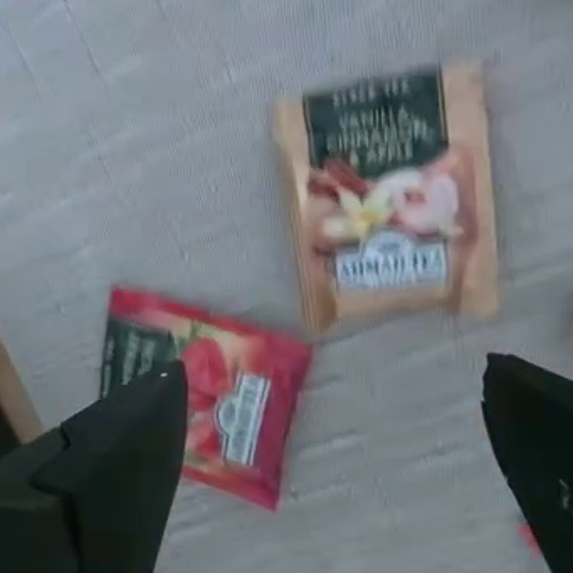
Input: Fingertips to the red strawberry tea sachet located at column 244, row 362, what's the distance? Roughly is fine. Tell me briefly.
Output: Distance is 3 inches.
